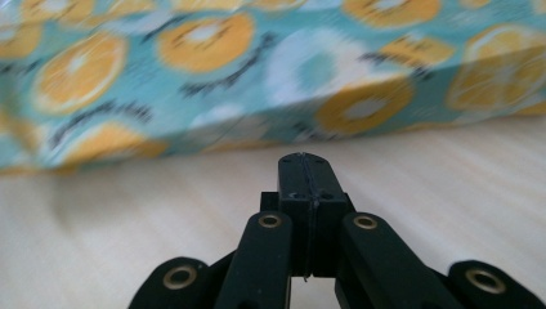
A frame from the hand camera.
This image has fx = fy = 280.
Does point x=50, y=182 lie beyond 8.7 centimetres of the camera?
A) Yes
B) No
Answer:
A) Yes
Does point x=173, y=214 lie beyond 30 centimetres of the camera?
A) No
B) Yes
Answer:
A) No
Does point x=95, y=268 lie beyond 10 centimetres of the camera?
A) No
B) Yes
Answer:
B) Yes
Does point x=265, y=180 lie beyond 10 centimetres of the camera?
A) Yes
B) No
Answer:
A) Yes
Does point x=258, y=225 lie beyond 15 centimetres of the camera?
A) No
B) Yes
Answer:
A) No
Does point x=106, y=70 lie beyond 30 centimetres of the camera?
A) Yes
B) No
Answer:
B) No
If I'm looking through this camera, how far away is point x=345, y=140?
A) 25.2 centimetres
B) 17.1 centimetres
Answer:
B) 17.1 centimetres
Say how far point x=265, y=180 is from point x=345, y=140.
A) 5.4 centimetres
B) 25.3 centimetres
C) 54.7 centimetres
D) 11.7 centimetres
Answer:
A) 5.4 centimetres
